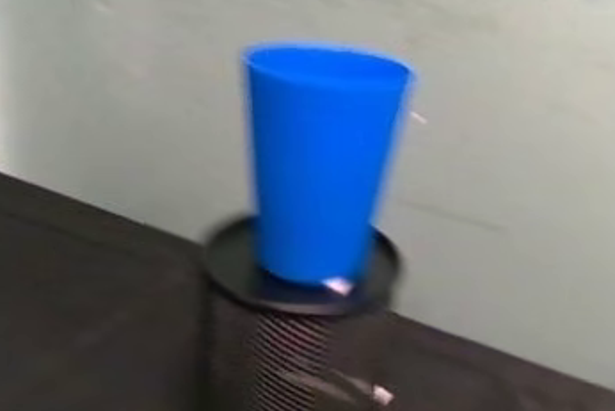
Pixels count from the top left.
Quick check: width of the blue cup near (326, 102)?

Around 4.9 cm

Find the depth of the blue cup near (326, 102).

Around 23.3 cm

